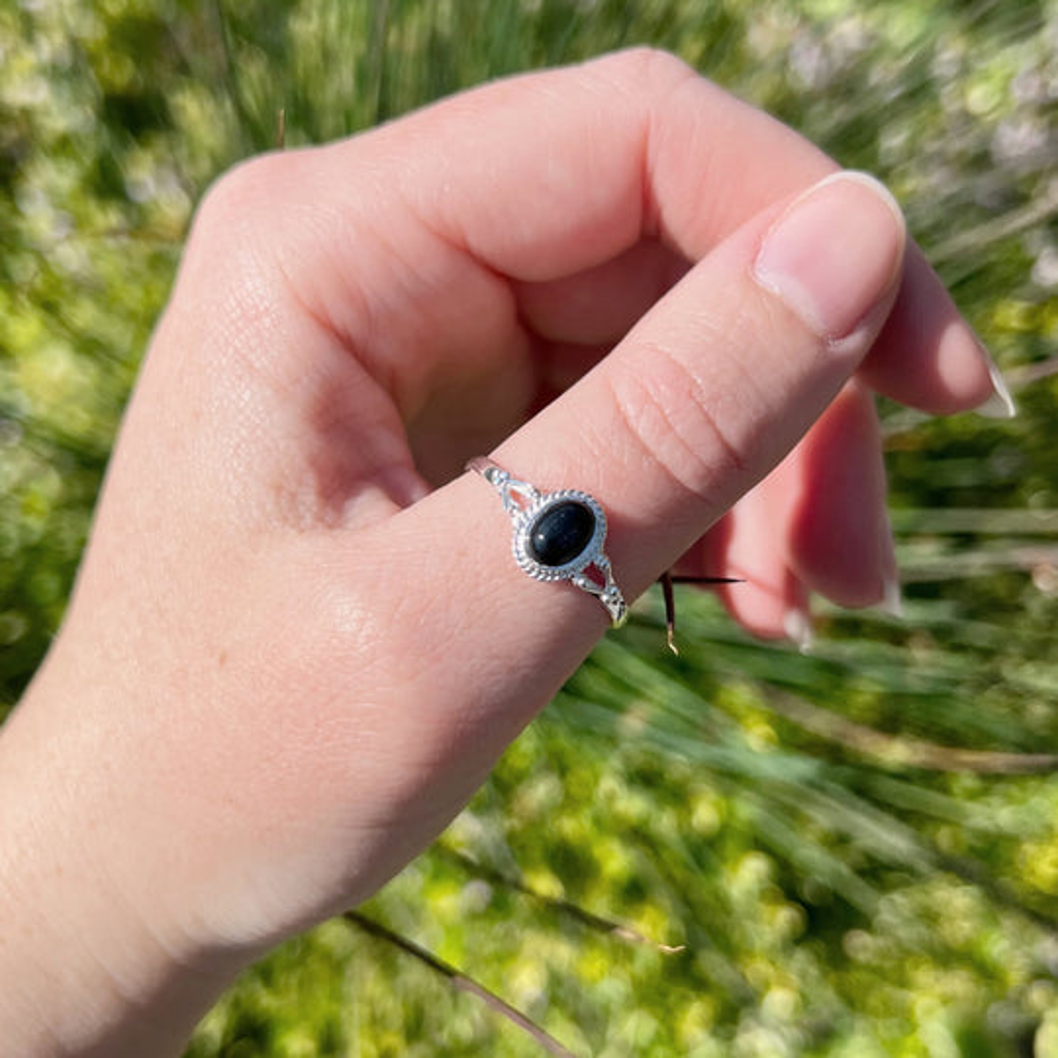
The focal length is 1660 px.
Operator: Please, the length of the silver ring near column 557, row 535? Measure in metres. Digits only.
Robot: 0.020
